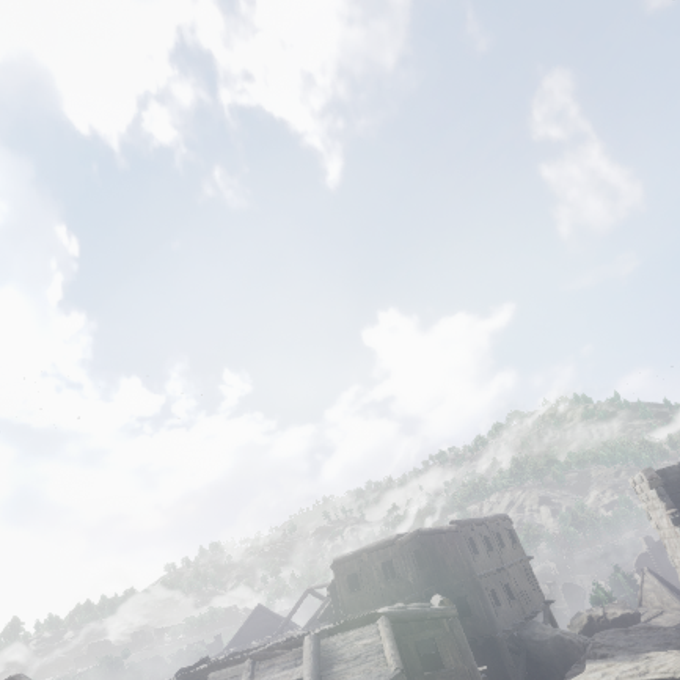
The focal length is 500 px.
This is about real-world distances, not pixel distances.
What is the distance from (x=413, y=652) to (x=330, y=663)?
112 inches

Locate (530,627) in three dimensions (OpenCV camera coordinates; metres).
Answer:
(10.19, 15.58, 25.56)

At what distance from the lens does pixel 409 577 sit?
80.0ft

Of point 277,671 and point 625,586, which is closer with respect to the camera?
point 277,671

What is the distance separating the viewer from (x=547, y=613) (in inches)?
1174

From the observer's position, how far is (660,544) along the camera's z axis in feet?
224

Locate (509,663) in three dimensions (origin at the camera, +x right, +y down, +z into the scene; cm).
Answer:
(813, 1564, 2270)

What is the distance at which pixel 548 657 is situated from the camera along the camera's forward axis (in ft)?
76.4

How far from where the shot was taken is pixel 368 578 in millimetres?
25758

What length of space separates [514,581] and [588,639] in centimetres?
608

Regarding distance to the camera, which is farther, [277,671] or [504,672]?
[504,672]

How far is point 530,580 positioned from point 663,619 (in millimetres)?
15138

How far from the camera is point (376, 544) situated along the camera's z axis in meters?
26.1

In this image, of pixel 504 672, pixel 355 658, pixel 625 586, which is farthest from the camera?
pixel 625 586

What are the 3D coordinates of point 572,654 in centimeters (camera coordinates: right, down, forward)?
(1119, 1526, 2282)

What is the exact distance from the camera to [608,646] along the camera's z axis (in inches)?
803

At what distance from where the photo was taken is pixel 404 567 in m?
24.7

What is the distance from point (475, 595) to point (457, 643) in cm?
1021

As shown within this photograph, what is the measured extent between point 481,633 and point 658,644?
7.74m

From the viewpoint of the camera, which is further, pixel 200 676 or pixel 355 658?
pixel 200 676

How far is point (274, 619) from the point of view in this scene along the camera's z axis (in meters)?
49.9

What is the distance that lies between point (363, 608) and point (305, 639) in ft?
36.5

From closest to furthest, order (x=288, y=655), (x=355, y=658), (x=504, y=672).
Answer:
(x=355, y=658) < (x=288, y=655) < (x=504, y=672)
